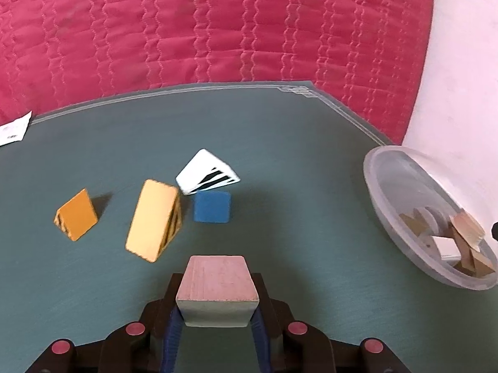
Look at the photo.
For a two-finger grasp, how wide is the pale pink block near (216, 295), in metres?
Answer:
0.032 m
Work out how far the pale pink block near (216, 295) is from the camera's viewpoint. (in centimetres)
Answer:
9.8 cm
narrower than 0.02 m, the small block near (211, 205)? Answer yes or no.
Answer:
no
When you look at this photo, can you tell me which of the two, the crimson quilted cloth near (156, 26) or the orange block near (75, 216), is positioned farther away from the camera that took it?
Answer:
the crimson quilted cloth
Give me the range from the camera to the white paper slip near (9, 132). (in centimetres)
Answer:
34.8 cm
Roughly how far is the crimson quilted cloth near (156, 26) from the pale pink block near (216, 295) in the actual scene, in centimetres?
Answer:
50.1 cm
